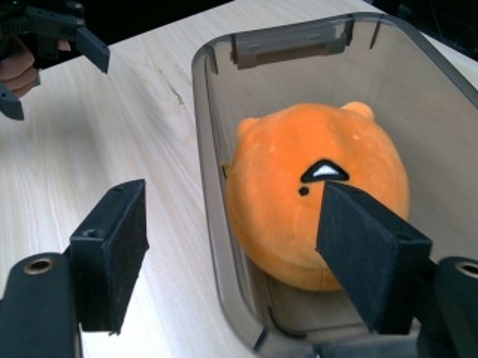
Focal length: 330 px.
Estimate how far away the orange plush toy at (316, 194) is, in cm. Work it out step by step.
Real size ~ 12.4 cm
Edges: (314, 104), (319, 289)
Apparent size = sqrt((319 - 314)**2 + (289 - 104)**2) = 185 px
Depth = focal length * real size / apparent size = 330 * 12.4 / 185 = 22.1 cm
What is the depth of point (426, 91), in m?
0.225
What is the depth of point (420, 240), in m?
0.066
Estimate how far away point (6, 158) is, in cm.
39.8
